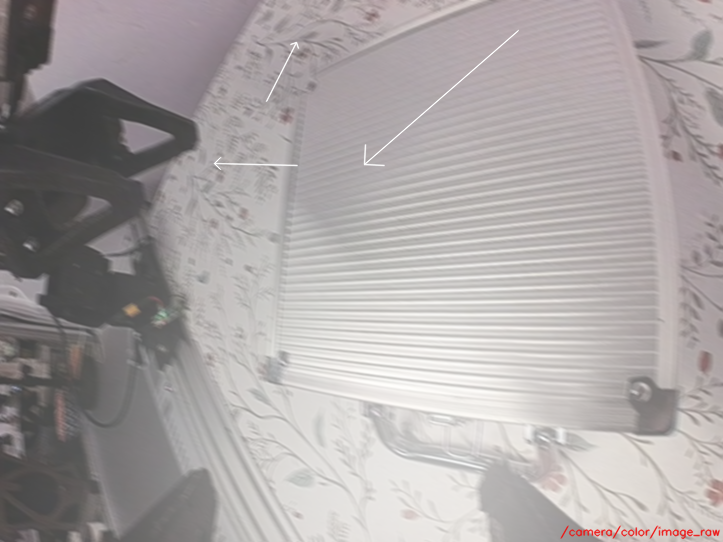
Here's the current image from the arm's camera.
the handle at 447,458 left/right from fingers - right 57 millimetres
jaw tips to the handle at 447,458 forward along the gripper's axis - 85 millimetres
